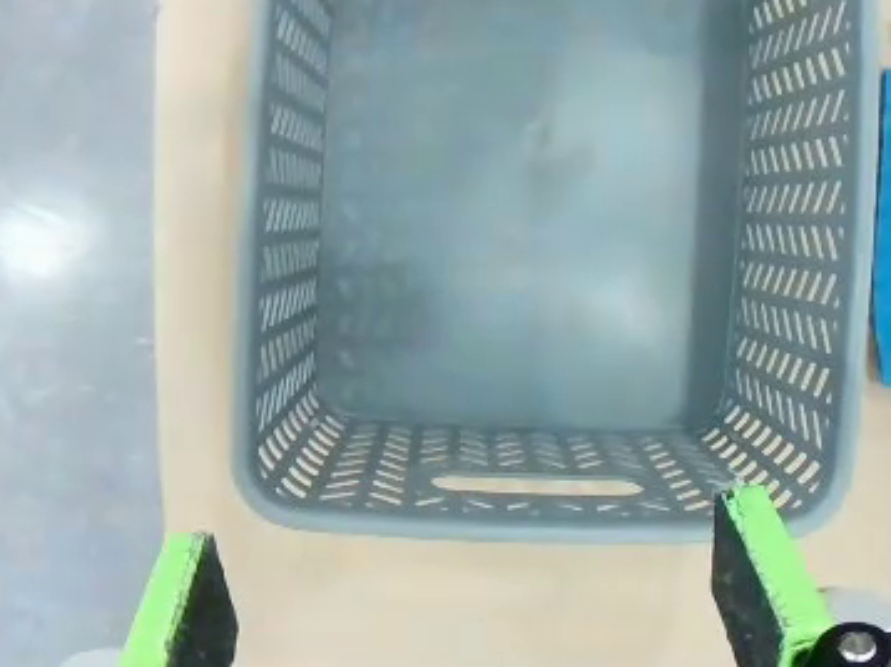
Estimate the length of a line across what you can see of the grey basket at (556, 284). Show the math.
Physical span ~ 21.9 cm
Edges: (256, 105), (874, 144)
Span in pixels = sqrt((874 - 256)**2 + (144 - 105)**2) = 619 px
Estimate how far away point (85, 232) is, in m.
1.28
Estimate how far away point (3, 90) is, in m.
1.26
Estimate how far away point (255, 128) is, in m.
0.29
